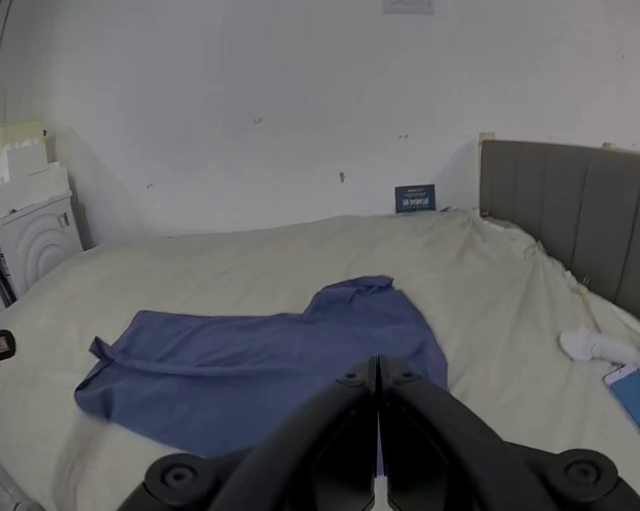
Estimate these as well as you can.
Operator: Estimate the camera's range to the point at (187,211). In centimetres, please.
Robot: 130.4 centimetres
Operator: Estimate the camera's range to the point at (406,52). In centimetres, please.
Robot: 92.2 centimetres
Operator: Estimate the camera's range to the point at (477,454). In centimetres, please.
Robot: 4.6 centimetres
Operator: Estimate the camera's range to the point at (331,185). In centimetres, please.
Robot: 117.9 centimetres
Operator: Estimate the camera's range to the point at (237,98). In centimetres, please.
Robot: 108.1 centimetres
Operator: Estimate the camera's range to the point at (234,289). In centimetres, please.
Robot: 69.6 centimetres
